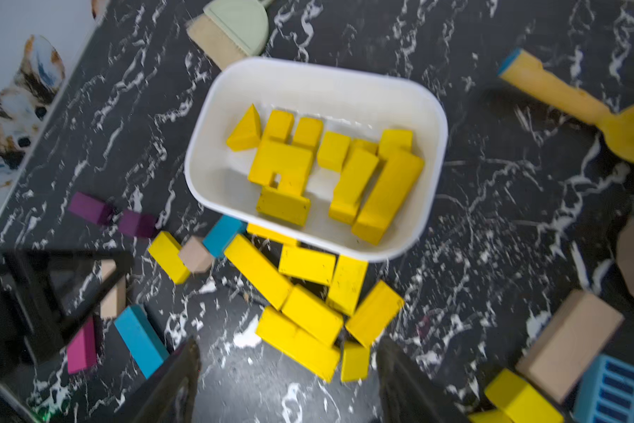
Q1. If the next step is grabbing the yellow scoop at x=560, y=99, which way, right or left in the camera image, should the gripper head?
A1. Right.

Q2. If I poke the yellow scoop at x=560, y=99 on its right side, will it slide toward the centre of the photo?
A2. Yes.

